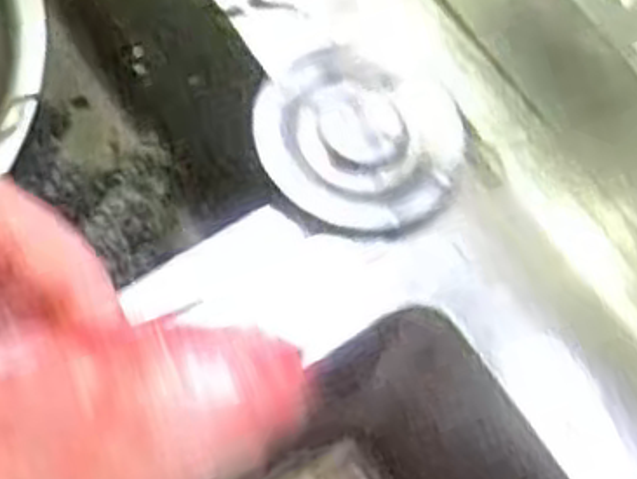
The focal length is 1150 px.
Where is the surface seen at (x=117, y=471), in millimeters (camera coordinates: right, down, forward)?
(-50, 57, 288)

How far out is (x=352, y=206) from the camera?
47.4 cm

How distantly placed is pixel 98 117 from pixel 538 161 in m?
0.355

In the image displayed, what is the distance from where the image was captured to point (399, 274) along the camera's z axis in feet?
1.557

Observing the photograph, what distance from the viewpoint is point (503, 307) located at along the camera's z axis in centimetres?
47.7

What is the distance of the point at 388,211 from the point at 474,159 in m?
0.049

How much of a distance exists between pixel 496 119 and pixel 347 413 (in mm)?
247

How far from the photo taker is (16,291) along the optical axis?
0.326 metres

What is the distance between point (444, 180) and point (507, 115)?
0.154 ft

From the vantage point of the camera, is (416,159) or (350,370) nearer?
(416,159)

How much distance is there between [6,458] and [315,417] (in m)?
0.375

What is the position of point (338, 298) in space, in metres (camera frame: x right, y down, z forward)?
(0.008, 0.024, 0.469)

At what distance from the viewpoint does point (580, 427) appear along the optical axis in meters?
0.470

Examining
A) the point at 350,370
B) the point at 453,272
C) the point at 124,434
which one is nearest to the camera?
the point at 124,434

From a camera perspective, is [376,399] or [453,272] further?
[376,399]

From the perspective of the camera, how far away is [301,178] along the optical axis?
477 mm

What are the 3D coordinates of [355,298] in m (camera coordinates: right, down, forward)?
(0.015, 0.024, 0.470)

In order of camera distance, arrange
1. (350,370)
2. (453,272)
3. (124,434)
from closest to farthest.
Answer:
(124,434)
(453,272)
(350,370)

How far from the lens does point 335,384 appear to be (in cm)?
68.5

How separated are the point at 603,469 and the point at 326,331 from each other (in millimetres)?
119

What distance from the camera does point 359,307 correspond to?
1.539ft

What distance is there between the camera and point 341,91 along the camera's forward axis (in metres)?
0.487

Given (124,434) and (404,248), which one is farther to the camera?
(404,248)
